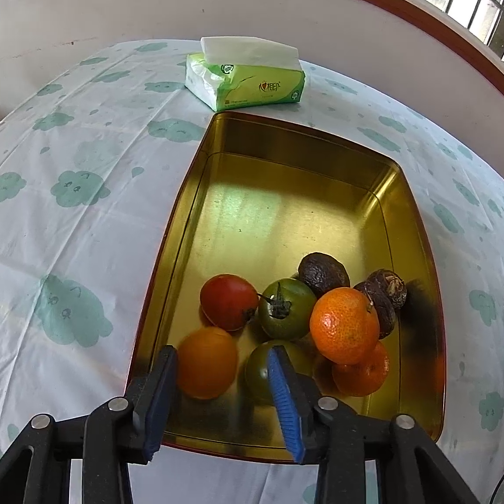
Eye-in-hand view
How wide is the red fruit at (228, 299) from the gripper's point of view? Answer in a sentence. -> I'd put it at 0.032 metres.
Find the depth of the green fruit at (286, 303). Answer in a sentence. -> The depth is 0.142 metres.
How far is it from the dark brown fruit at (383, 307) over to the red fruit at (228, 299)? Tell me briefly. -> roughly 0.093 metres
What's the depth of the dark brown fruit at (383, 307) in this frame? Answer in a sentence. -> The camera is 0.140 metres from the dark brown fruit at (383, 307).
